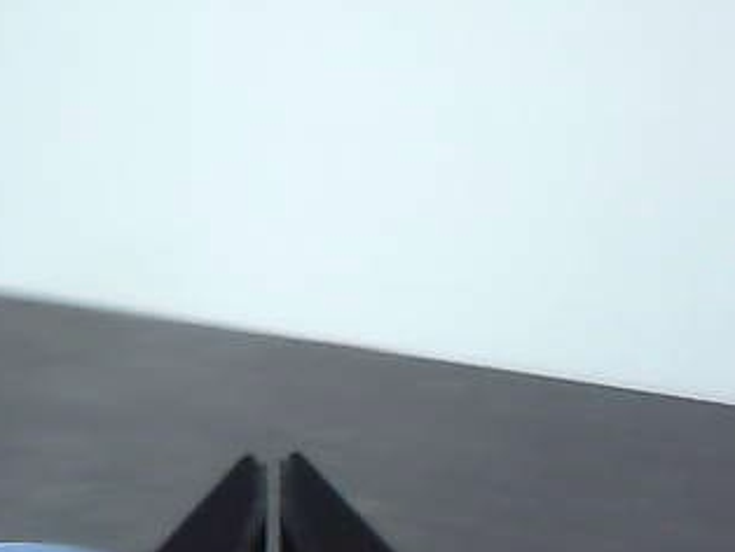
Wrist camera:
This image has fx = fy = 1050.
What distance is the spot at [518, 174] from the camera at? 742 millimeters
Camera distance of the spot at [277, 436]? 692 millimeters
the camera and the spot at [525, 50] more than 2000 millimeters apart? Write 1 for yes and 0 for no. 0
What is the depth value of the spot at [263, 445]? 679 millimeters
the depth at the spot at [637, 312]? 771 millimeters
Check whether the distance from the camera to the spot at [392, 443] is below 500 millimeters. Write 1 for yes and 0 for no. 0
